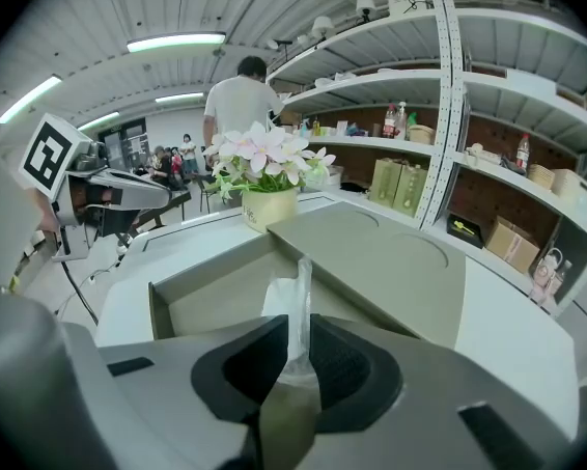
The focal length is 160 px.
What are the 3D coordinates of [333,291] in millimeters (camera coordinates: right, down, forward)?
(44, 61, 163)

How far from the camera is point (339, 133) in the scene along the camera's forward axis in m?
1.14

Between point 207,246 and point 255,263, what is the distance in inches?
4.34

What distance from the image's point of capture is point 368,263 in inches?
5.91

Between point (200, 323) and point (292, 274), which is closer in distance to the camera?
point (200, 323)

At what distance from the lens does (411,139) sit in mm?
682

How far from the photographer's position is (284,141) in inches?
8.39

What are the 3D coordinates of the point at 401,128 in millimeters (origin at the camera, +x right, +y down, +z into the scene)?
(658, -663, 739)

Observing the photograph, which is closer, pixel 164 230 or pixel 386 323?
pixel 386 323

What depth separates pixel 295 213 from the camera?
307 millimetres

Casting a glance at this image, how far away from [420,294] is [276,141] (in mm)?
251

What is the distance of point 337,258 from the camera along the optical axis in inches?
6.19

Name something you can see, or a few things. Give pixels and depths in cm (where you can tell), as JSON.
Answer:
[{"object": "pack", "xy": [289, 297]}, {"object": "box floor", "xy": [225, 291], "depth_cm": 17.4}]

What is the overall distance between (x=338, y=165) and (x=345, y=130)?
0.73 metres

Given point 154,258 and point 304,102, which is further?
point 304,102

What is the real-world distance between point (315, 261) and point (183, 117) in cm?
656.2

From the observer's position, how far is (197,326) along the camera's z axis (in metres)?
0.13

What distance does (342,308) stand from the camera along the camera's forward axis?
0.497 ft
